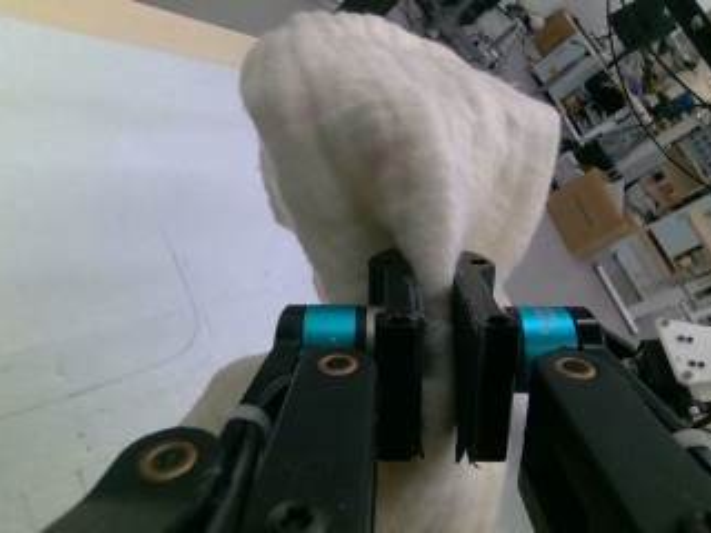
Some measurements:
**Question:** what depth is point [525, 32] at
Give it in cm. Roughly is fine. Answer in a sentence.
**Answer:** Seen from the camera, point [525, 32] lies at a depth of 380 centimetres.

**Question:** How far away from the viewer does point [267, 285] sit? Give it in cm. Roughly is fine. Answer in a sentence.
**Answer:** The depth of point [267, 285] is 33 centimetres.

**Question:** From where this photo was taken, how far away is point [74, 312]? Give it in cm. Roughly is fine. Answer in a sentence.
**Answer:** Along the camera's viewing axis, point [74, 312] is 24 centimetres out.

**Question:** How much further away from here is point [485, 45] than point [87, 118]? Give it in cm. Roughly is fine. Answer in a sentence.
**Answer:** Point [485, 45] is more remote from the camera than point [87, 118] by 336 centimetres.

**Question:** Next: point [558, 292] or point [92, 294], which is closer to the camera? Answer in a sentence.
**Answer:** Of point [558, 292] and point [92, 294], the camera is closer to point [92, 294].

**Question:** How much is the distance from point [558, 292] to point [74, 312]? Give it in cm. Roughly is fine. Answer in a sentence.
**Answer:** The distance separating point [558, 292] and point [74, 312] is roughly 267 centimetres.

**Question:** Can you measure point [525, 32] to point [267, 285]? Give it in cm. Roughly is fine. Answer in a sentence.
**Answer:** Point [267, 285] lies at a distance from point [525, 32] of about 421 centimetres.

